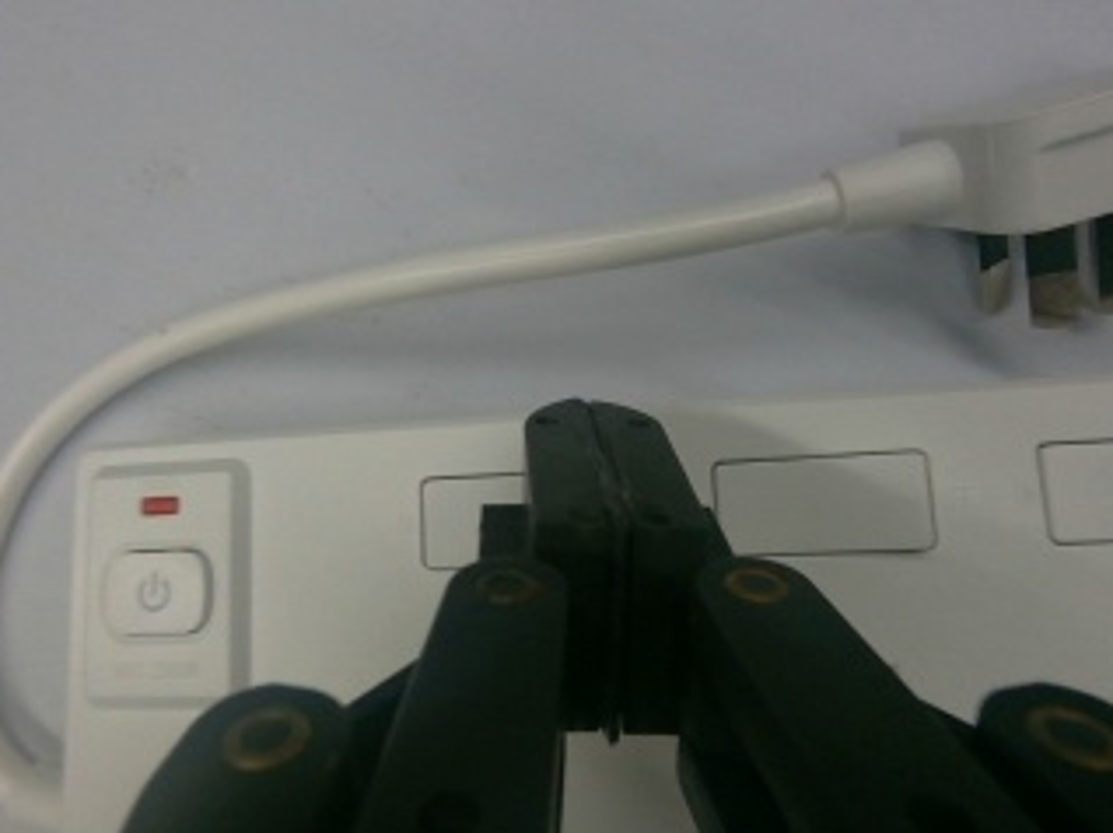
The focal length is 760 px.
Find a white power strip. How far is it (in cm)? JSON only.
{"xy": [1020, 523], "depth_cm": 10.2}
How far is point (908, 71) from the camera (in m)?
0.14
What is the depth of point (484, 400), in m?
0.14
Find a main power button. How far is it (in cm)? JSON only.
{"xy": [159, 586], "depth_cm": 12.3}
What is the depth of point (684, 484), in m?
0.08
